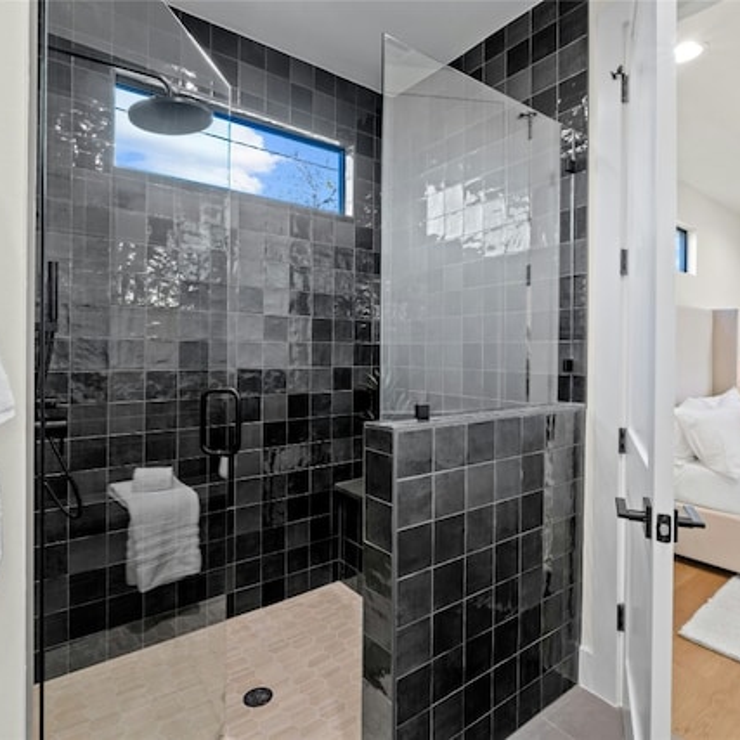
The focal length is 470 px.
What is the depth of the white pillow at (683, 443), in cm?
324.0
